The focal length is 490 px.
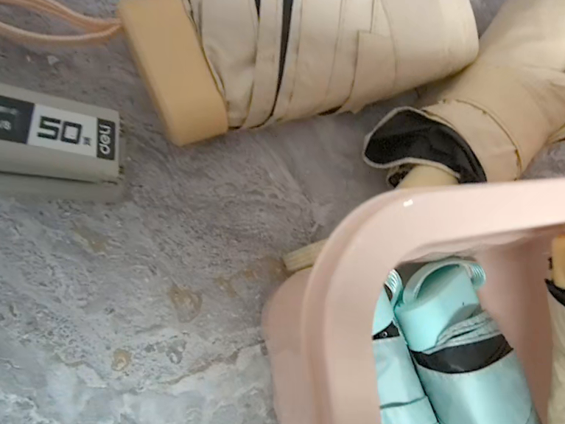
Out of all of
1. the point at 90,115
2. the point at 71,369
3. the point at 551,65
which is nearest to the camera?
the point at 90,115

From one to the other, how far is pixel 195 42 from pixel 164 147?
1.76 inches

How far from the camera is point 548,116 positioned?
0.243 meters

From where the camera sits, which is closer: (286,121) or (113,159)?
(113,159)

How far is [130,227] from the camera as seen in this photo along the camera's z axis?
0.235 meters

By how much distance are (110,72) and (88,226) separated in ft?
0.198

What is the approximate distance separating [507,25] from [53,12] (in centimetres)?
20.5

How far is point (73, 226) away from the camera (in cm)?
23.0

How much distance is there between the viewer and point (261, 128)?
255 mm

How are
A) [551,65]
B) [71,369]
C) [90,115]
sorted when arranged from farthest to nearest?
[551,65]
[71,369]
[90,115]

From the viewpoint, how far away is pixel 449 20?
243mm

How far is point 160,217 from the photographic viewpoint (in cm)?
23.8

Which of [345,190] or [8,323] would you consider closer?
[8,323]

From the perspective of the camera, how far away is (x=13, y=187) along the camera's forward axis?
0.720 ft

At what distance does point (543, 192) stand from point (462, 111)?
108 millimetres

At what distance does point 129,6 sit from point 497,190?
16.1 centimetres

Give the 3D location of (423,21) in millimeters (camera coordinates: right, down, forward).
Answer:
(68, -84, 238)

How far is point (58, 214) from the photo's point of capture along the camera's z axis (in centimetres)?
22.9

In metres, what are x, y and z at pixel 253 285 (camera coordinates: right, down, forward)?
(-0.011, 0.033, 0.246)

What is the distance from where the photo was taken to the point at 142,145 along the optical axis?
0.788 ft

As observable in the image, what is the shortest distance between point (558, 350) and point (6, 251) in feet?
0.795

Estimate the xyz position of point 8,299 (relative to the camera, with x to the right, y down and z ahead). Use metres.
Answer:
(-0.100, 0.034, 0.221)

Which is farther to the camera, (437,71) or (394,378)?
(437,71)
